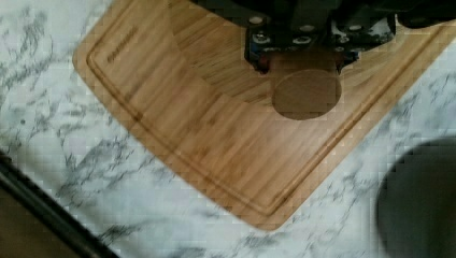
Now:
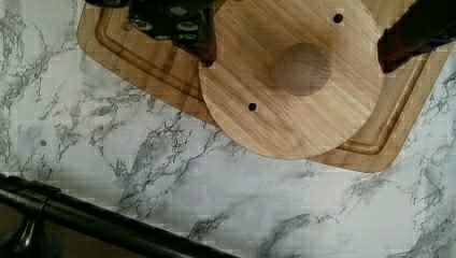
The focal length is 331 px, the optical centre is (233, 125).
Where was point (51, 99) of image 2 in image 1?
[41, 92]
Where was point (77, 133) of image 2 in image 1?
[50, 124]
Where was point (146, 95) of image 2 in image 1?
[108, 112]
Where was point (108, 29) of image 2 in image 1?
[96, 56]
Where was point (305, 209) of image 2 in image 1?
[204, 244]
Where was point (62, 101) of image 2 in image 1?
[48, 96]
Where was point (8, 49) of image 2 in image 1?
[25, 47]
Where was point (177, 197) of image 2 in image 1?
[106, 199]
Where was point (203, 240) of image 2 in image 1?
[115, 242]
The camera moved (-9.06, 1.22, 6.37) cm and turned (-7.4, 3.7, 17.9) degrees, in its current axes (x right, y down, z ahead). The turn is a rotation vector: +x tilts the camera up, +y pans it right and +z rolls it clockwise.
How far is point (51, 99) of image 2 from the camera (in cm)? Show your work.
Match in image 1: (41, 92)
Lens distortion: small
With the camera's turn undone = (41, 92) rotated by (7.4, -3.7, -17.9) degrees = (2, 114)
Disparity in x = 2 - 51 = -49 px
Pixels from centre = 2 - 233 = -231 px
Depth = (focal length · move right - pixels from centre · move ahead) / disparity = (331 · (-9.06) - (-231) · 6.37) / (-49) = (-2998.86 - (-1471.47)) / (-49) = -1527.39 / (-49) = 31.2 cm
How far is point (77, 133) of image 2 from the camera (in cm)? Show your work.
Match in image 1: (50, 124)
Lens distortion: small
With the camera's turn undone = (50, 124) rotated by (7.4, -3.7, -17.9) degrees = (24, 143)
Disparity in x = 24 - 77 = -53 px
Pixels from centre = 24 - 233 = -209 px
Depth = (focal length · move right - pixels from centre · move ahead) / disparity = (331 · (-9.06) - (-209) · 6.37) / (-53) = (-2998.86 - (-1331.33)) / (-53) = -1667.53 / (-53) = 31.5 cm
